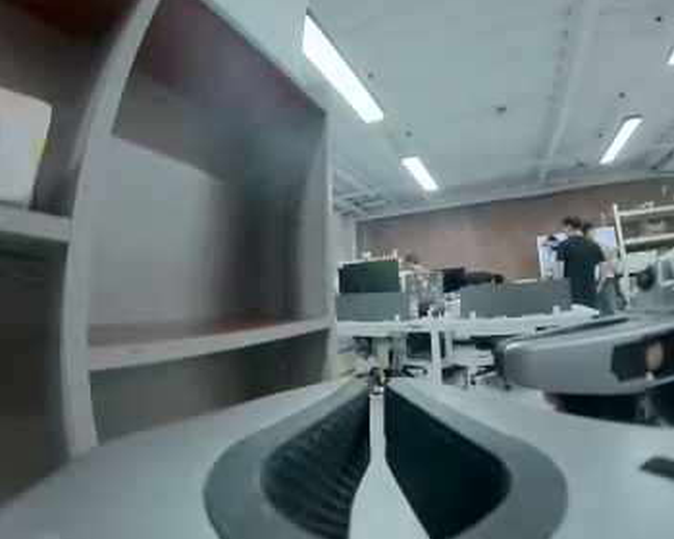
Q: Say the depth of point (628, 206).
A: about 3.13 m
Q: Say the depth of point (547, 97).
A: about 2.20 m
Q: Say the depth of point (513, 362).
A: about 0.13 m
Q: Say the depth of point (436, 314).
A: about 2.29 m
